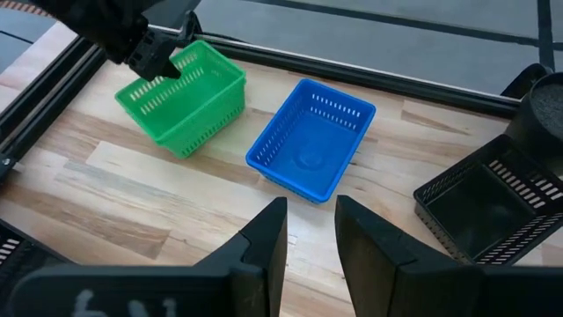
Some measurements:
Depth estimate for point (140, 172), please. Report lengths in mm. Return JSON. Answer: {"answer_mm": 430}
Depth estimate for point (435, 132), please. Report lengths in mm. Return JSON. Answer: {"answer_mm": 448}
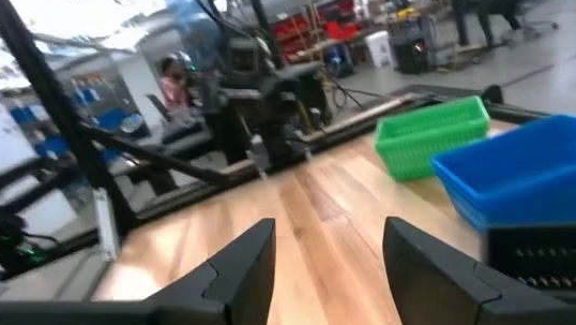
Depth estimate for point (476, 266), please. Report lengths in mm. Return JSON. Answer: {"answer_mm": 70}
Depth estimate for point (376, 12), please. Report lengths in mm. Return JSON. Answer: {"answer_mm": 4252}
